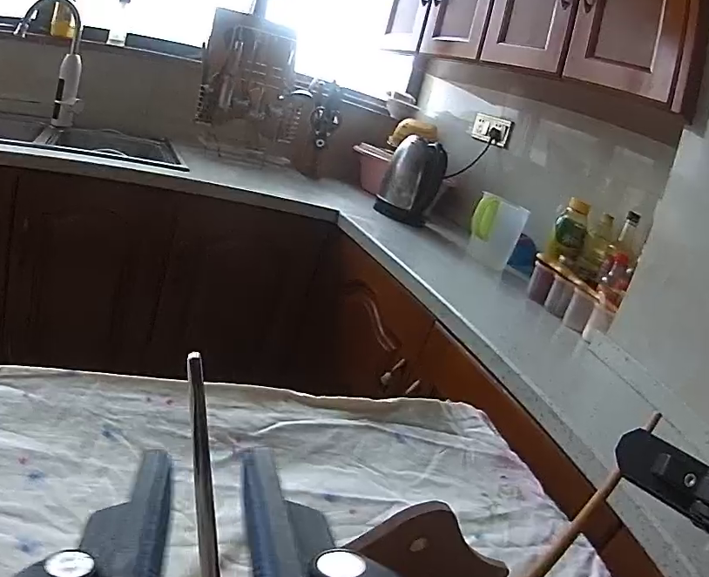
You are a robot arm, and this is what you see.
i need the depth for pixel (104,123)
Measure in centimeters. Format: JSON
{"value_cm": 140.0}
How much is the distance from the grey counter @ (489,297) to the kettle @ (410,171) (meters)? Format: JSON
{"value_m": 0.480}
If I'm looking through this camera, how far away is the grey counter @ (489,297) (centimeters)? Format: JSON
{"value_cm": 100.2}
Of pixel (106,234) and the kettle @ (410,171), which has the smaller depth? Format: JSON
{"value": "pixel (106,234)"}
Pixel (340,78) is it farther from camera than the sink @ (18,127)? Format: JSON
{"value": true}
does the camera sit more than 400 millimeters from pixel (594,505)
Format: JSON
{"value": false}
